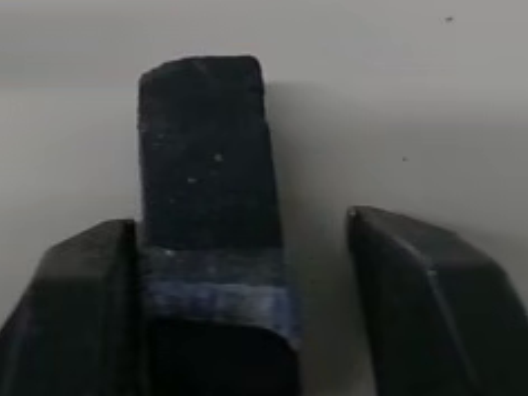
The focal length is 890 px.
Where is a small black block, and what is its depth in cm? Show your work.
Position in the image: (206, 151)
Opposite edges: (141, 246), (282, 234)
Size in the image = √((282 − 141)² + (246 − 234)²) = 142 px
True size ≈ 1.4 cm
Distance from the camera = focal length × true size ÷ size in the image = 890 × 1.4 ÷ 142 = 8.8 cm
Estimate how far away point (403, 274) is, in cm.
8.1
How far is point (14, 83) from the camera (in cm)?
12.3
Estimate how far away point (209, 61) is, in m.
0.10
